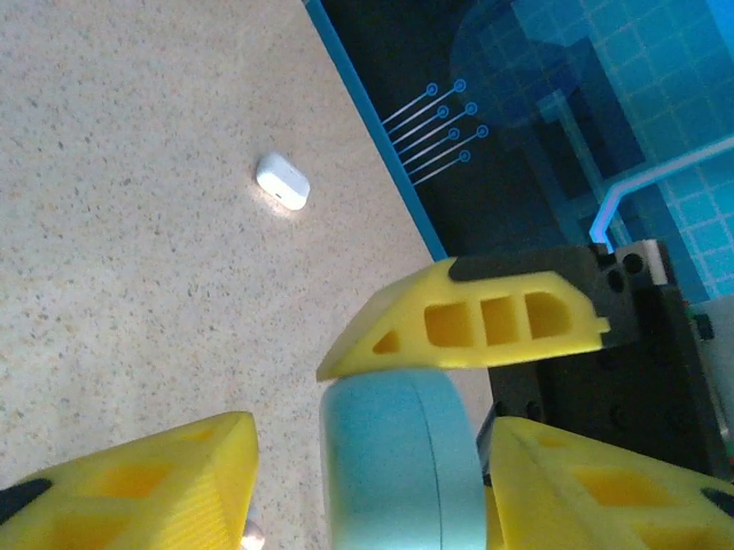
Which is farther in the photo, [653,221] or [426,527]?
[653,221]

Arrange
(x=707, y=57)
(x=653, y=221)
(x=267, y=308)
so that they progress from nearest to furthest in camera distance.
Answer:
(x=267, y=308)
(x=707, y=57)
(x=653, y=221)

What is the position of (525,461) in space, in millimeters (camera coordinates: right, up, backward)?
(27, -32, -76)

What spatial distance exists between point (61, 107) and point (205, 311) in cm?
18.0

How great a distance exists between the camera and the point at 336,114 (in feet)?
1.987

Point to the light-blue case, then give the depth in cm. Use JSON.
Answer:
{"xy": [396, 458], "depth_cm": 7.2}

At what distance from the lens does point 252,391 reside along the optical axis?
13.99 inches

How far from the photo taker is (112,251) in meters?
0.311

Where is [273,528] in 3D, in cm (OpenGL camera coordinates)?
(-6.9, -18.8, -32.7)

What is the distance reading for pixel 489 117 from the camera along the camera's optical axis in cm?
63.2

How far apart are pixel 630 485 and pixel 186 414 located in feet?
0.988

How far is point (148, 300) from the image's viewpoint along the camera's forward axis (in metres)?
0.318

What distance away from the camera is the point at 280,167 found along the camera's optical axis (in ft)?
1.455

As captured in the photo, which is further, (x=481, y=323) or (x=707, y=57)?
(x=707, y=57)

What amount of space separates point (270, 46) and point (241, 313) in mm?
355

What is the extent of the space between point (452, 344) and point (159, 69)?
41.5 centimetres

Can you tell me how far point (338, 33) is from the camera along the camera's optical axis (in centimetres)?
70.7

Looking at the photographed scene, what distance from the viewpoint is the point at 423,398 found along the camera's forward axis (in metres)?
0.079
